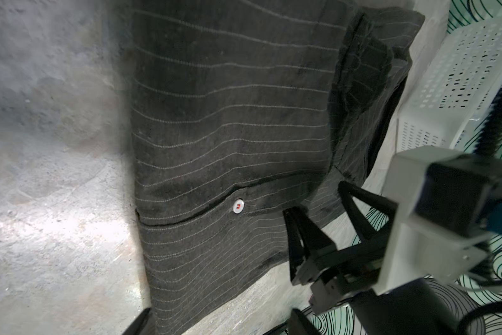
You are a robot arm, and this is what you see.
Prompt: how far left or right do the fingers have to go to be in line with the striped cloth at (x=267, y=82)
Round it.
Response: 3cm right.

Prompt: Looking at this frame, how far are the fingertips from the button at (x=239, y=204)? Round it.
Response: About 10cm straight-line.

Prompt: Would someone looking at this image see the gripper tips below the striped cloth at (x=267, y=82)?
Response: Yes.

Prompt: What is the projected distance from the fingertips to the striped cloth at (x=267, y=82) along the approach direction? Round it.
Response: Something like 9cm.

